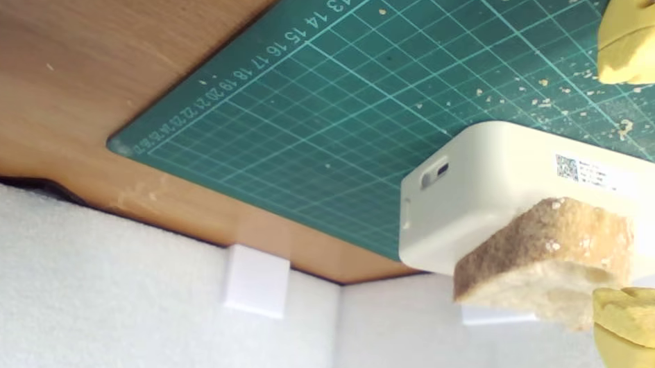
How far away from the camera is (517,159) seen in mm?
280

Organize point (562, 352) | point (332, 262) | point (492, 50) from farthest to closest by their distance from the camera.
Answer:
point (332, 262) → point (562, 352) → point (492, 50)

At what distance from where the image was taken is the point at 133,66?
0.28 m

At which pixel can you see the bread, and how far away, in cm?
[542,254], 23.8 cm

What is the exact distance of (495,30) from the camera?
0.23m

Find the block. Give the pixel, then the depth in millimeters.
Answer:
[480,191], 275 millimeters

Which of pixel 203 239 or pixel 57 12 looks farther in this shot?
pixel 203 239

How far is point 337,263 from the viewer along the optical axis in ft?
1.87

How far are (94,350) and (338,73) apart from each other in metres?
0.34

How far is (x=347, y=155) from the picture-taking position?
342 millimetres

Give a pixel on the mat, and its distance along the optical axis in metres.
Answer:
(334, 116), 0.302 metres

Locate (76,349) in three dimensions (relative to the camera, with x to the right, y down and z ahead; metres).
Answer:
(-0.212, 0.140, 0.434)

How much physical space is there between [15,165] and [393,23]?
339mm

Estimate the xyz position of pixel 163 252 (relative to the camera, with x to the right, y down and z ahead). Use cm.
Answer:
(-16.1, 6.7, 50.3)

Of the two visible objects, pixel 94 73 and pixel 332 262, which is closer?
pixel 94 73

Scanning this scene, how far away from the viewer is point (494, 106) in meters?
0.28

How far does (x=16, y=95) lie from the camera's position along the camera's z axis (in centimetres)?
32.0

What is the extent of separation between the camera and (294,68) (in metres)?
0.27

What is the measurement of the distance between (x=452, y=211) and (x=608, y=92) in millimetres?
96
